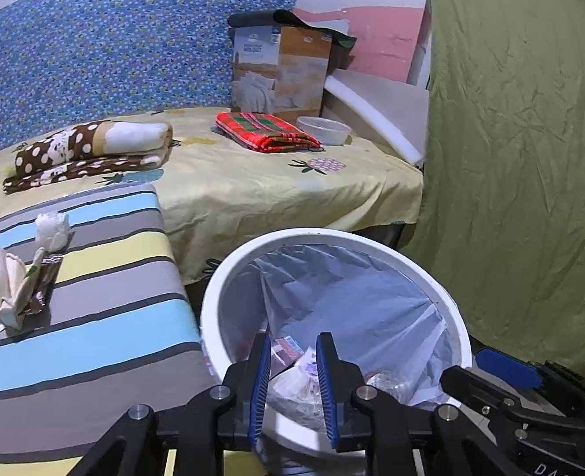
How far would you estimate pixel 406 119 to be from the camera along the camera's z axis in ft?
3.039

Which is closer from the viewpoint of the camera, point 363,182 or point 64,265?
point 64,265

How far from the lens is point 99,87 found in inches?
34.81

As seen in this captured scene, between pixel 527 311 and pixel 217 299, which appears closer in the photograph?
pixel 217 299

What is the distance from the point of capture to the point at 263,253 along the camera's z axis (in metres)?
0.274

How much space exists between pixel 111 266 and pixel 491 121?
3.377ft

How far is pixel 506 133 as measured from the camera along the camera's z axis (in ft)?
2.075

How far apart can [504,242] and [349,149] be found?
675 millimetres

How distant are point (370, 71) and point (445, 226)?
795mm

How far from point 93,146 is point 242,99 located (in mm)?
880

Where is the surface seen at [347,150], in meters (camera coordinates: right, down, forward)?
(0.206, -0.336, 0.986)

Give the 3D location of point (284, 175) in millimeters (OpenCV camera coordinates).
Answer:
(-19, -154, 652)

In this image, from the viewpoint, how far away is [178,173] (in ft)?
1.888

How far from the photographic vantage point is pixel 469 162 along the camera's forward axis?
2.486 ft

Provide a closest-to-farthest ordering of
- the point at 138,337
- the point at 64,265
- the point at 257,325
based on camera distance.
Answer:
the point at 138,337
the point at 64,265
the point at 257,325

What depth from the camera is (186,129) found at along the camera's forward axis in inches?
36.55

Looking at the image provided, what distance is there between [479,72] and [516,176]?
0.376 meters

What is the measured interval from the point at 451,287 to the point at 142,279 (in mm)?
996

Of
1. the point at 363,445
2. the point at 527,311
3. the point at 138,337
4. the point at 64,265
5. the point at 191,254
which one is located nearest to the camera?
the point at 363,445

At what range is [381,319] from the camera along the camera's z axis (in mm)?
296

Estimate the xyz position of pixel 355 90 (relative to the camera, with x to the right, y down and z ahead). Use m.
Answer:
(0.283, -0.695, 1.104)

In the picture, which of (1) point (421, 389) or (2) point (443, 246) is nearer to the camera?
(1) point (421, 389)

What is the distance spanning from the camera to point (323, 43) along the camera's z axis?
39.29 inches
